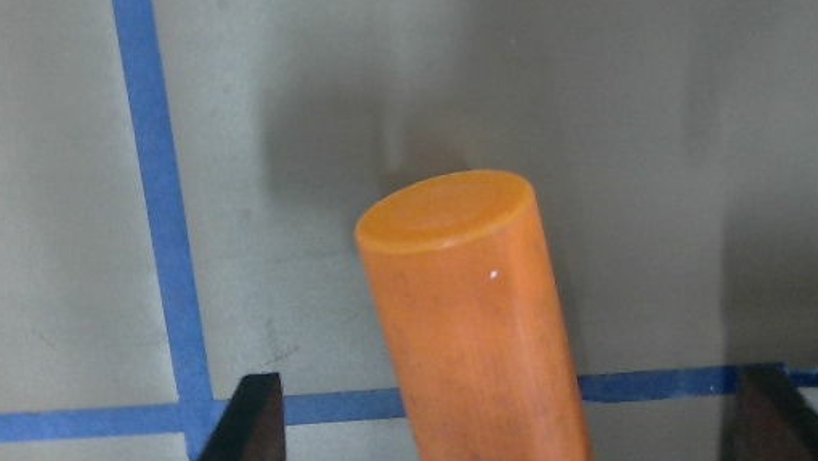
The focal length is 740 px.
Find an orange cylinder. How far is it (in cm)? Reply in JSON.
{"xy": [453, 249], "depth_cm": 16.8}
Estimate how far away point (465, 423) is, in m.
0.179
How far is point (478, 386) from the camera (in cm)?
17.6
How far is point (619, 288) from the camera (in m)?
0.216
